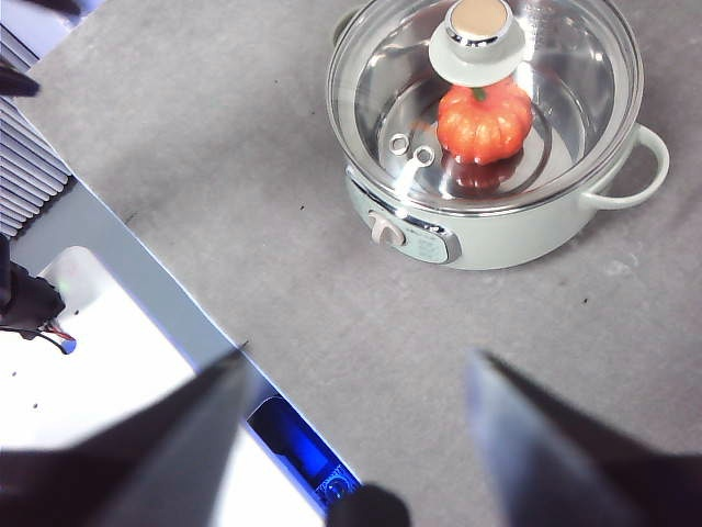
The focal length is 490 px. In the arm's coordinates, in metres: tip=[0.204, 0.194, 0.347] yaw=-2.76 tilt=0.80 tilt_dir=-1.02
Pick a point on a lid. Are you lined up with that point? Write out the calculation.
Lid: pixel (378, 82)
Spot straight below the gripper: (419, 441)
Gap right in the image ≈ -0.021 m
Gap up in the image ≈ 0.313 m
Image right, in the arm's axes = (cos(yaw), sin(yaw)) = (cos(-2.76), sin(-2.76)) = (-0.928, -0.372)
Image up, in the arm's axes = (-sin(yaw), cos(yaw)) = (0.372, -0.928)
Move = gap right × image right + gap up × image up = -0.021 × (-0.928, -0.372) + 0.313 × (0.372, -0.928) = (0.136, -0.283) m
Target = tip + move = (0.204, 0.194) + (0.136, -0.283) = (0.340, -0.089) m
Length of the move = √(0.136² + (-0.283)²) = 0.314 m
Lined up (within 0.02 m)? 0.314 ≥ 0.02, so no
